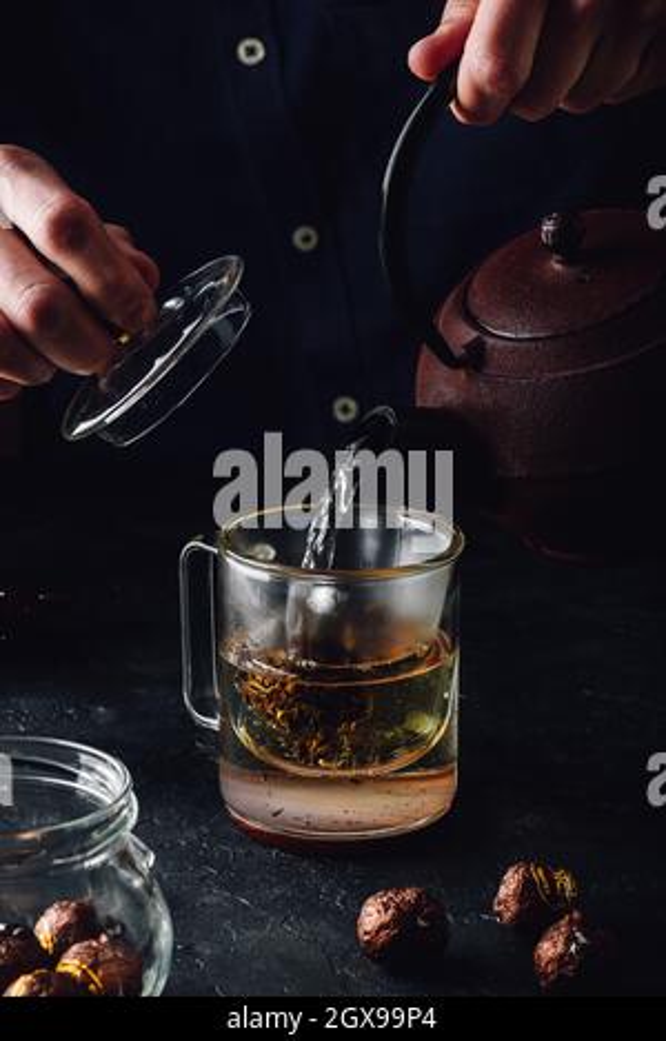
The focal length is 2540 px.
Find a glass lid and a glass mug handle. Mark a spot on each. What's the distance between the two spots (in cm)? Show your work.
Glass lid: at (163, 358), depth ≈ 90.2 cm
Glass mug handle: at (187, 633), depth ≈ 94.1 cm
Gap in the image plane ≈ 10.0 cm
Depth gap = 94.1 − 90.2 = 3.9 cm
Distance = √(gap in the image plane² + depth gap²) = √(10.0² + 3.9²) = 10.7 cm
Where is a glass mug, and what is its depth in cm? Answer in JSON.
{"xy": [327, 673], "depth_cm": 86.6}
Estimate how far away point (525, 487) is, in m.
0.982
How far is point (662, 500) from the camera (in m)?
0.977
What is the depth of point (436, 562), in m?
0.881
